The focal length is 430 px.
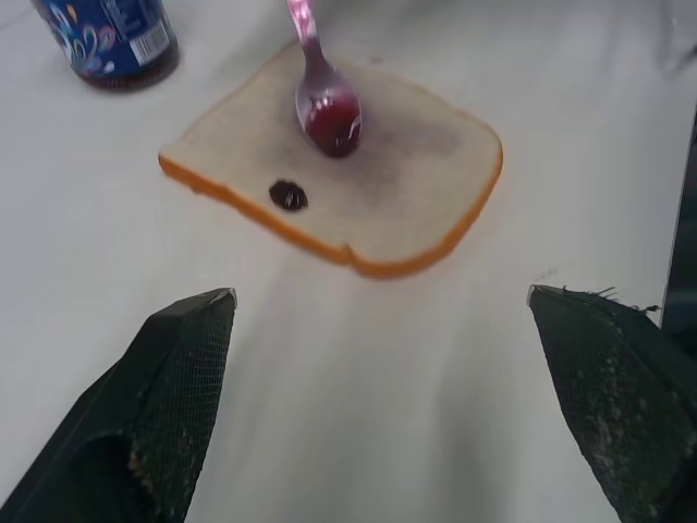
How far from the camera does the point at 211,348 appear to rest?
89 millimetres

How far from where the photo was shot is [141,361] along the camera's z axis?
2.65 inches

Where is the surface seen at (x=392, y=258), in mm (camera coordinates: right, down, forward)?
(18, -2, 173)

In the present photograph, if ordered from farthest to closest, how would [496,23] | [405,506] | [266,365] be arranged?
[496,23], [266,365], [405,506]

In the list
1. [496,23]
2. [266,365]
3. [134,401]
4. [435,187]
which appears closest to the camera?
[134,401]

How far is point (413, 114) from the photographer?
21.9cm

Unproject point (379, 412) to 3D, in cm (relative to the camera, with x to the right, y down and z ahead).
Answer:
(1.1, 5.2, 15.0)

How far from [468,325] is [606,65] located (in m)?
0.187

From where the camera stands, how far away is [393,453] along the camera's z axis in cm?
14.3

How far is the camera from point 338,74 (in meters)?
0.193

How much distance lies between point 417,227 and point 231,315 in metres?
0.100

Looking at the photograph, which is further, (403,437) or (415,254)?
(415,254)

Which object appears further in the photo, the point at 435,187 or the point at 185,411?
the point at 435,187

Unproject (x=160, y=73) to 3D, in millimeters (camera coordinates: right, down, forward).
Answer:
(-106, -107, 242)

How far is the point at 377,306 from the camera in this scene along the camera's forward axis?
6.67 inches

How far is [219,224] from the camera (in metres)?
0.191

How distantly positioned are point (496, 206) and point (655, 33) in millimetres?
178

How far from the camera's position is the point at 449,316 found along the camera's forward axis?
0.167 m

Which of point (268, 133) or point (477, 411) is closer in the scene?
point (477, 411)

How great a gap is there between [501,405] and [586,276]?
0.222 feet

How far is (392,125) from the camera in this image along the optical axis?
0.216 m

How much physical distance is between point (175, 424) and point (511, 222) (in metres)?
0.162

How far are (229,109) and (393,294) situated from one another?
131 millimetres
